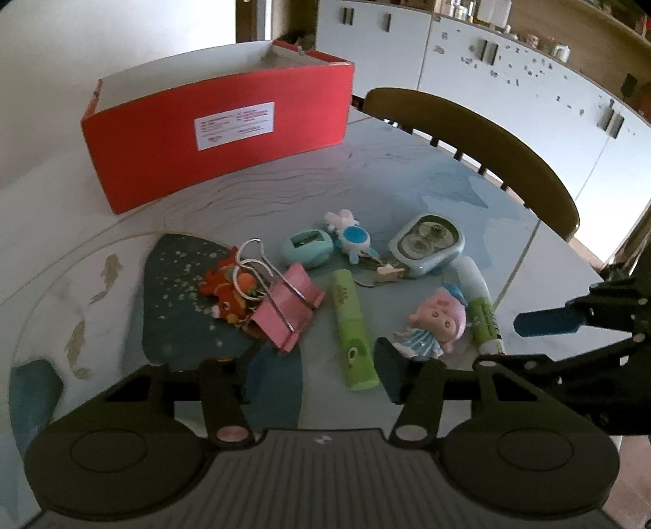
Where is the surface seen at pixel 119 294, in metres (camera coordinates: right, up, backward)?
(-0.157, -0.018, -0.198)

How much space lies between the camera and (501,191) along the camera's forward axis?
13.08 inches

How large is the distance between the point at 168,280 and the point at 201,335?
0.189 feet

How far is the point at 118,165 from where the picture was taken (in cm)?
21.6

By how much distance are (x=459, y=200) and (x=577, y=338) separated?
0.192 meters

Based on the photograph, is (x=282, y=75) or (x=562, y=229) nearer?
(x=282, y=75)

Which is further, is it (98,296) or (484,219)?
(484,219)

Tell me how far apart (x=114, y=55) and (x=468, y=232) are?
1181 millimetres

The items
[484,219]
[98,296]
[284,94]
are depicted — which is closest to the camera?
[98,296]

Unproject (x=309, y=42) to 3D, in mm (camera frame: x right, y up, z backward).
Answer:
(-118, 2033, -2149)

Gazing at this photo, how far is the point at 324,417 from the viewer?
15.9 centimetres

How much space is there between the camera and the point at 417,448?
0.052 m

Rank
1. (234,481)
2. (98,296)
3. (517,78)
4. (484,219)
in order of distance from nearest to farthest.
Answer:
(234,481) → (98,296) → (484,219) → (517,78)

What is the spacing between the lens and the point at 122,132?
0.196 metres

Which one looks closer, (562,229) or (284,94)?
(284,94)

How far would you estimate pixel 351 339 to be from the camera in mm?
176

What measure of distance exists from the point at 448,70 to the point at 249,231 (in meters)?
1.899

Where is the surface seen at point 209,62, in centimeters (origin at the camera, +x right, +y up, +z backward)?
(-16.7, 31.0, -35.2)

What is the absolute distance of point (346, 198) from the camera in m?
0.286

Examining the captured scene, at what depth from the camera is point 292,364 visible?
17.9cm

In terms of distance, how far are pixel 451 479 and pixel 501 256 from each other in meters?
0.266

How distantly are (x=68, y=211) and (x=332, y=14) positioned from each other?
2428 mm

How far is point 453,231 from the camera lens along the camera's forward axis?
0.248 meters
